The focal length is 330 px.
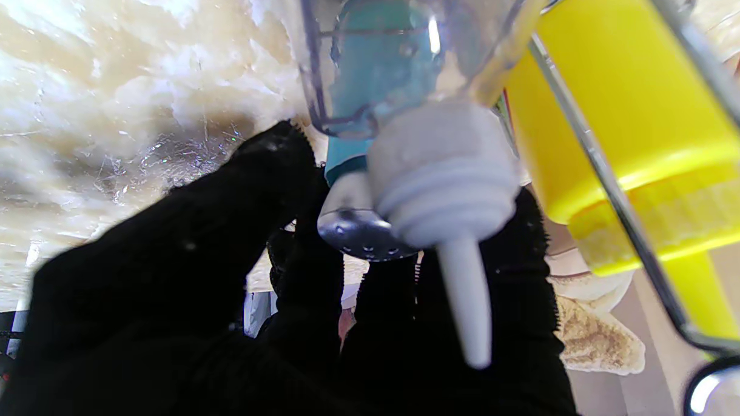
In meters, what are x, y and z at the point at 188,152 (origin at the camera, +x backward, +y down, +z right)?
(-0.231, -0.039, -0.128)

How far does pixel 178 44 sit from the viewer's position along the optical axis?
0.16 m

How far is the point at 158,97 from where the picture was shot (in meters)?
0.18

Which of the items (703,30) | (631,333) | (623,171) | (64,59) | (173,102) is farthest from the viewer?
(631,333)

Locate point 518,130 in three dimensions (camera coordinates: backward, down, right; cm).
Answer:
(-10.6, -2.4, 4.6)

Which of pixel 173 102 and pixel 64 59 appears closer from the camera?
pixel 64 59

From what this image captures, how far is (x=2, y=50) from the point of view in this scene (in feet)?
0.46

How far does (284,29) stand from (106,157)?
0.16 meters

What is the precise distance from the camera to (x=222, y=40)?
159mm

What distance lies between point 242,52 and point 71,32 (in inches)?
2.81

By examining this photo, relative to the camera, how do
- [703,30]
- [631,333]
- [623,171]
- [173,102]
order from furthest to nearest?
[631,333] → [703,30] → [173,102] → [623,171]

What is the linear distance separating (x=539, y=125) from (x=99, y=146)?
0.25 meters

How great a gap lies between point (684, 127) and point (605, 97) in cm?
1.7

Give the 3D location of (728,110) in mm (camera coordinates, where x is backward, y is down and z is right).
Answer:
(-74, -22, 80)

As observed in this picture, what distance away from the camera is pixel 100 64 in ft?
0.52

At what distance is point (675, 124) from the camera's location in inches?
2.95

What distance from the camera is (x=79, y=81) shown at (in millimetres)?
163

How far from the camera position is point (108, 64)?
0.16 m

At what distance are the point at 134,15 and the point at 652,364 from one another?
1.316ft

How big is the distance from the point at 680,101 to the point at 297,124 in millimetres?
193

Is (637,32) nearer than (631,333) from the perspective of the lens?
Yes

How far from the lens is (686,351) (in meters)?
0.24

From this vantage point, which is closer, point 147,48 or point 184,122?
point 147,48
